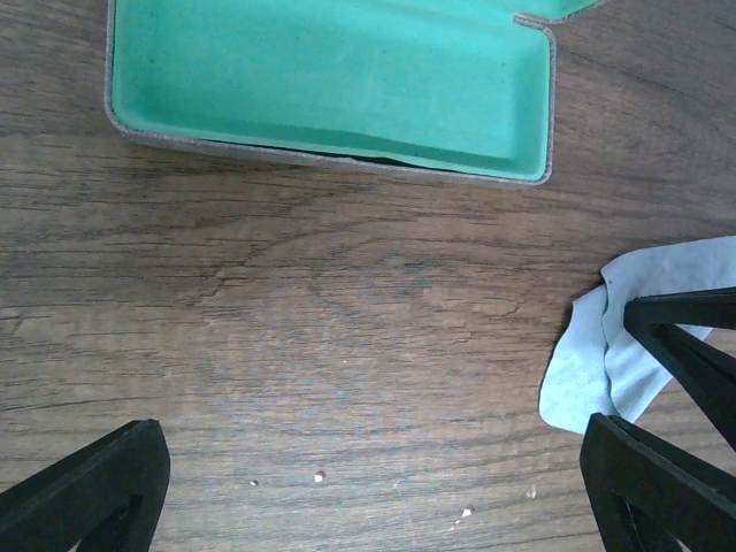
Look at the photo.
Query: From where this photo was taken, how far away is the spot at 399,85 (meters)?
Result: 0.178 meters.
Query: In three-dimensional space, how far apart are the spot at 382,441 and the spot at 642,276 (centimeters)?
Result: 15.1 centimeters.
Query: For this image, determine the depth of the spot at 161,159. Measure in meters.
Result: 0.152 meters.
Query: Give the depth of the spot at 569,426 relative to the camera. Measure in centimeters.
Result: 20.9 centimeters.
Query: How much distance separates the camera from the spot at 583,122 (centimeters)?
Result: 21.1 centimeters.
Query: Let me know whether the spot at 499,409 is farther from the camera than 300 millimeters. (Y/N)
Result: N.
